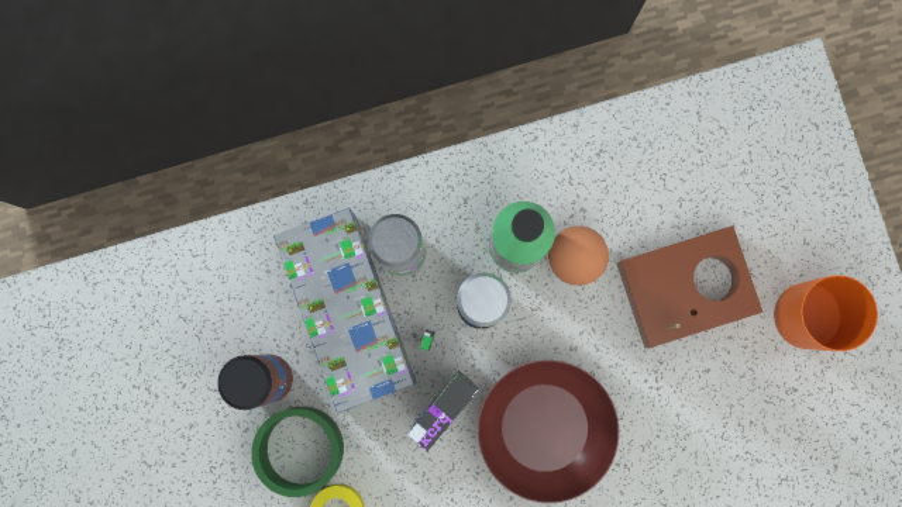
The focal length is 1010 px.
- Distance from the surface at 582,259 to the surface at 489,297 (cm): 12.9cm
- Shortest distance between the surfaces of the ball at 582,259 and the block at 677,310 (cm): 1.4cm
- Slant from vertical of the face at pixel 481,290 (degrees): 90 degrees
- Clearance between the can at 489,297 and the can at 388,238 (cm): 5.2cm
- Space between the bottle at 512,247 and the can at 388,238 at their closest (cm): 6.9cm
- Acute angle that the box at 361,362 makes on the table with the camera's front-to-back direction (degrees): 16 degrees
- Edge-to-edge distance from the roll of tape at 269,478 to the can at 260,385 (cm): 1.2cm
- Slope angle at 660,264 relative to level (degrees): 0 degrees
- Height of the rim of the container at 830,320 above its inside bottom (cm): 9.2cm
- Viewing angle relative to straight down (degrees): 5 degrees
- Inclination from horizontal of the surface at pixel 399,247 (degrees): 0 degrees
